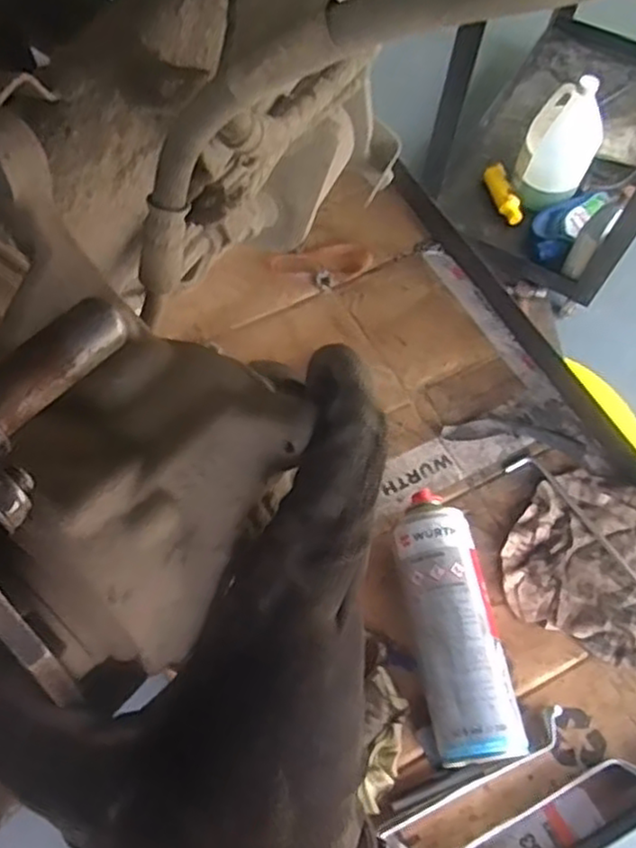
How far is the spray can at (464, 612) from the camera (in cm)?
57.5
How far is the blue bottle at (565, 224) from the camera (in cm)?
165.3
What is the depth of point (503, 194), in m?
1.70
